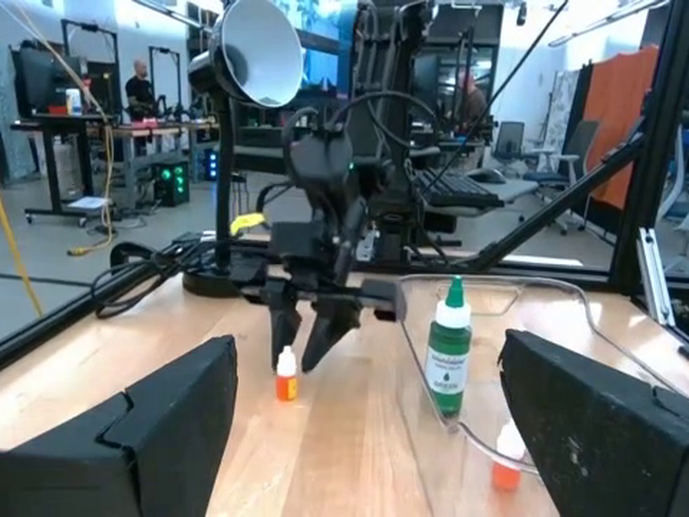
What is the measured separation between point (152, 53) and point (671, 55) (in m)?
5.38

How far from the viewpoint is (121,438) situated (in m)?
0.06

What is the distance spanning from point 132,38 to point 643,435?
5.94 m

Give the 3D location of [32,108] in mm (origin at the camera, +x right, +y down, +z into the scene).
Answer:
(-2784, -1337, 3987)

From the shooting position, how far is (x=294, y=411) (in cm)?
40.6

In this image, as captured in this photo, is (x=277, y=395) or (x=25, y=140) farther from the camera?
(x=25, y=140)

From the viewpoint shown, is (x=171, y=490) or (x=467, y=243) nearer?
(x=171, y=490)

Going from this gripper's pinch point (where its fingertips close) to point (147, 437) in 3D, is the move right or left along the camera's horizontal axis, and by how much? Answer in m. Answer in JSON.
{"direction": "left", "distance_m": 0.032}

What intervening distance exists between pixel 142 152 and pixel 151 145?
0.18 metres

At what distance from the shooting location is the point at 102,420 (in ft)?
0.21

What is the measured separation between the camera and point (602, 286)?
75.0 cm

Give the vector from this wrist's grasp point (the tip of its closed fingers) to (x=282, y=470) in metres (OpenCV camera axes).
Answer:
(-0.051, 0.135, 0.227)

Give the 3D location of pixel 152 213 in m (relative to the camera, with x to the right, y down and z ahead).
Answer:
(-1.888, -0.443, 4.480)

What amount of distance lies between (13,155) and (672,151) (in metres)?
5.77

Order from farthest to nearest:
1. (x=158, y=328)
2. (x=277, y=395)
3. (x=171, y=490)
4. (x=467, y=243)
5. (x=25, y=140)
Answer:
(x=25, y=140)
(x=467, y=243)
(x=158, y=328)
(x=277, y=395)
(x=171, y=490)

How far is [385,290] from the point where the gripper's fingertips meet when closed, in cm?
32.2

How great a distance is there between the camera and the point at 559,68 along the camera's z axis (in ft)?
14.37

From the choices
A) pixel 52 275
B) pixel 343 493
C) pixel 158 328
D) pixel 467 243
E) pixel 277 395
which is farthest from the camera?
pixel 52 275

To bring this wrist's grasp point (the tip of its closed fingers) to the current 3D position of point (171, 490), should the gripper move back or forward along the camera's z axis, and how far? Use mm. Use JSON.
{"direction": "back", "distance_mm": 40}

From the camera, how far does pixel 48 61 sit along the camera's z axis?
4086mm

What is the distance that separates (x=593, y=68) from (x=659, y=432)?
5.09 metres

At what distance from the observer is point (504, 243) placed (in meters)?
0.79

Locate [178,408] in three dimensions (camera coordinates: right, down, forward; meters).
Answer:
(-0.026, 0.024, 0.071)

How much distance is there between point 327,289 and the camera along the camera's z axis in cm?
45.1

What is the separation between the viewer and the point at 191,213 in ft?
14.85

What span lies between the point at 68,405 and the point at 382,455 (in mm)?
270

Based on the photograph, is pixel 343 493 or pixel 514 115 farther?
pixel 514 115
